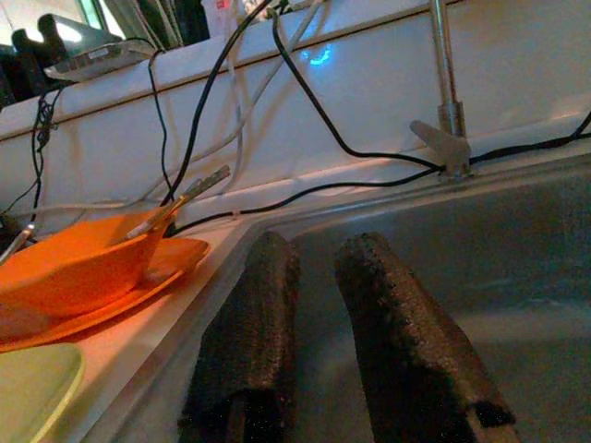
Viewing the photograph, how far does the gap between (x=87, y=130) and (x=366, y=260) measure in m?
0.556

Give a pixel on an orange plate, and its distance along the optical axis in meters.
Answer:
[148,281], 0.362 meters

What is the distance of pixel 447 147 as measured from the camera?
1.302 feet

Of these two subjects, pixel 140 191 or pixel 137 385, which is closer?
pixel 137 385

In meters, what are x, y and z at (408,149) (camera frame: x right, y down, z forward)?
(0.145, -0.088, 0.468)

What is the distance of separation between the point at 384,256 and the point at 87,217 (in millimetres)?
586

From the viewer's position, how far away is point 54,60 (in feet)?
1.806

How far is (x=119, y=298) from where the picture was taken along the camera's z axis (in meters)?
0.336

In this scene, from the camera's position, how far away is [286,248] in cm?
9.7

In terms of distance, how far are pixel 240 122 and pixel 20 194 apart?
386 millimetres

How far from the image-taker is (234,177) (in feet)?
1.687

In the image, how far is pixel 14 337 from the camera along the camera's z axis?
1.002ft

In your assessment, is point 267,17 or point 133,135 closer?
point 267,17

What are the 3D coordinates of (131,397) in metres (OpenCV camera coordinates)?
(-0.088, 0.097, 0.200)

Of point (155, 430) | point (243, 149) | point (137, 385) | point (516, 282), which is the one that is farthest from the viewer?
point (243, 149)

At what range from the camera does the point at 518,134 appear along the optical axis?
45.4cm

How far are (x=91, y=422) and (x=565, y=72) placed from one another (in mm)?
558

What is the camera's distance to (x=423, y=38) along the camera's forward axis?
0.424 meters
